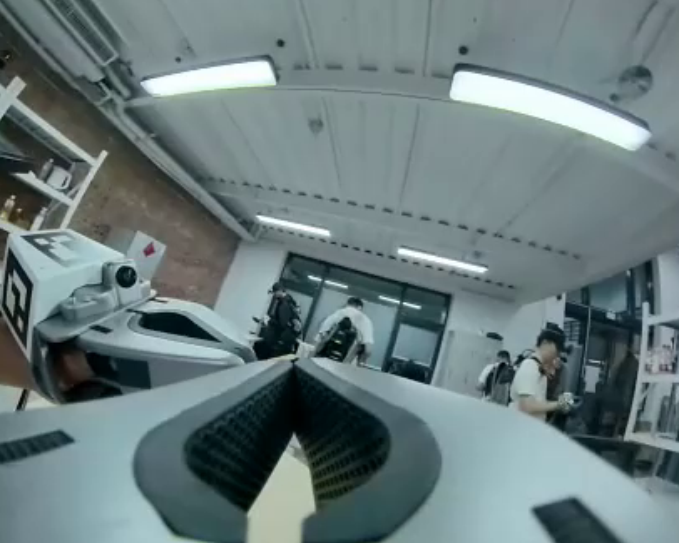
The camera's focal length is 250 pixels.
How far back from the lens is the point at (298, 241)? 509 centimetres or so.
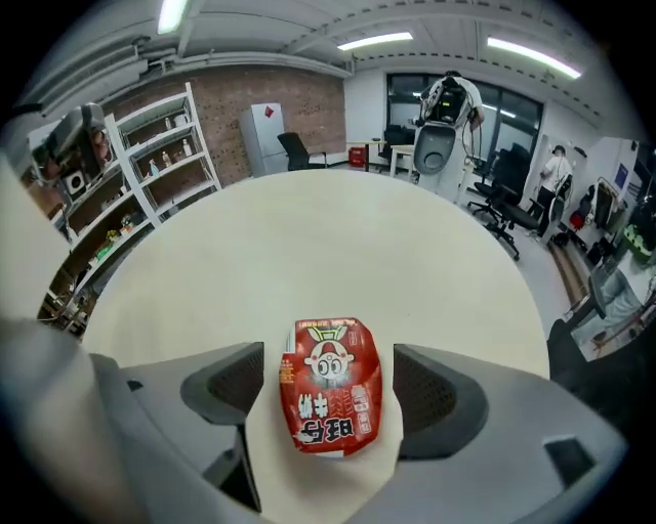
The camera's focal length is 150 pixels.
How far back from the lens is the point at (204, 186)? 163 centimetres or so.
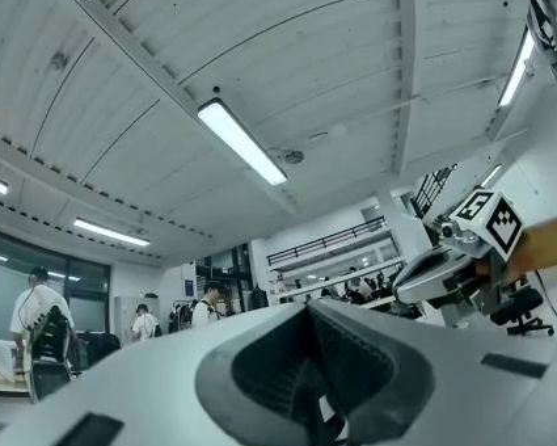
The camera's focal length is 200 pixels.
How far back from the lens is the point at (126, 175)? 192 centimetres or so.
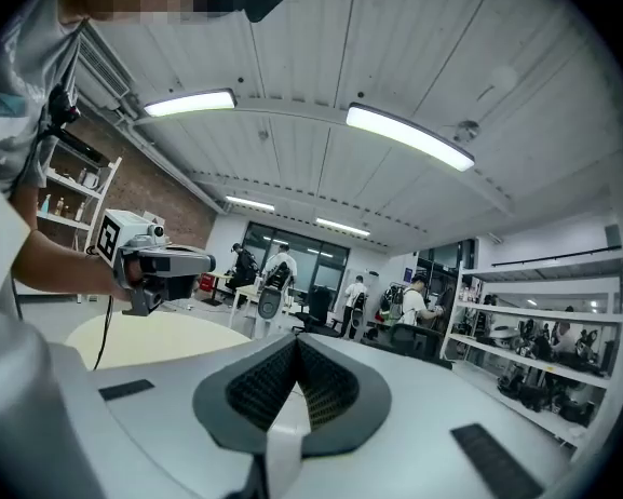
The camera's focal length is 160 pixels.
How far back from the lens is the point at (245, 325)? 284 centimetres or so.
